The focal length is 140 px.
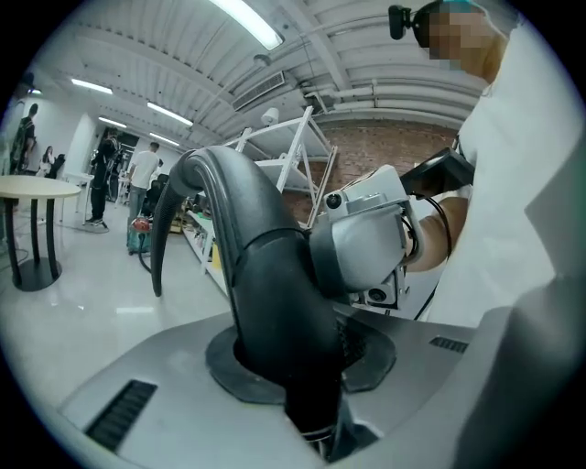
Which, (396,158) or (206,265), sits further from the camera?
(206,265)

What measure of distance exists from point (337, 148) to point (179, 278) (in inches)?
92.67

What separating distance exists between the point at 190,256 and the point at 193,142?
536.9 cm

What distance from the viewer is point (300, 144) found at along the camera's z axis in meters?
1.037

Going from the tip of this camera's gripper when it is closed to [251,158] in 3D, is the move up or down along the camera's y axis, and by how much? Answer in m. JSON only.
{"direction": "up", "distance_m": 1.391}

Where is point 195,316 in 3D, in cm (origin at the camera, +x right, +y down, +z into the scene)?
(-86.5, 71.2, 93.4)

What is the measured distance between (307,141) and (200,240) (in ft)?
6.678

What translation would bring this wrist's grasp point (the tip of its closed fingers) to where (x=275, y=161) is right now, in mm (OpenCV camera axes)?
(-177, -644, 933)

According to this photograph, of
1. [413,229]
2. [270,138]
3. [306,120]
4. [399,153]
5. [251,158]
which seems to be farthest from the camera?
[251,158]

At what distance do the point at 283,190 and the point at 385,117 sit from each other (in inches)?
62.83

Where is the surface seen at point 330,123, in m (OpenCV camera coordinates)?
(0.470, -1.530, 1.576)

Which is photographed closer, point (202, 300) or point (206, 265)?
point (202, 300)

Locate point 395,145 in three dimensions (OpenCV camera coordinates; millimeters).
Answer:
(1038, -934, 1116)

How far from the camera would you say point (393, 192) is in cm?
11.4

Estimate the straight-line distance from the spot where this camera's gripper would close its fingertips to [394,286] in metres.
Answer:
0.090

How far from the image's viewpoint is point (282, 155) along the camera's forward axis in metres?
1.397

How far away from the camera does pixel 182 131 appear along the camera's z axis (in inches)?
132.82

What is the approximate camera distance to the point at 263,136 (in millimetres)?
1378

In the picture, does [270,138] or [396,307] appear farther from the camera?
[270,138]

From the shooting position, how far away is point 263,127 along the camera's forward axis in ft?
7.255

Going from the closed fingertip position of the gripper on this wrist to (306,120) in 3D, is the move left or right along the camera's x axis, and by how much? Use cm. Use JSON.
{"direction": "right", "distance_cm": 7.6}

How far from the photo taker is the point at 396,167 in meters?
1.109

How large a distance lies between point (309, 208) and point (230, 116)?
306.5 centimetres

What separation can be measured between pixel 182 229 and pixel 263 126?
8.871ft

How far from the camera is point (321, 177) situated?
5.106 ft

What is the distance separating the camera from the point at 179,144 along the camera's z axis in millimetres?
3853

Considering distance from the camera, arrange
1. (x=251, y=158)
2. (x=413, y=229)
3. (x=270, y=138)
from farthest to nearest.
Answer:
(x=251, y=158), (x=270, y=138), (x=413, y=229)
